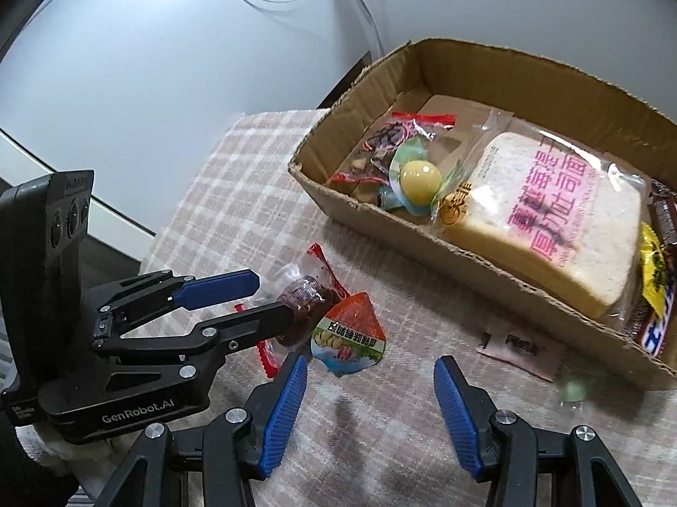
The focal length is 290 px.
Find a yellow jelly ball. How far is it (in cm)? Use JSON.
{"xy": [419, 176], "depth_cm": 15.4}
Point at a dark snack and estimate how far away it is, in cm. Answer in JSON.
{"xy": [310, 300], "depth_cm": 16.1}
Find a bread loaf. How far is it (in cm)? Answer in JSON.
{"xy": [554, 214], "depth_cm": 11.8}
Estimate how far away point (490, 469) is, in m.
0.060
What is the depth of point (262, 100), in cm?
37.9
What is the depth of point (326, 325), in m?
0.155
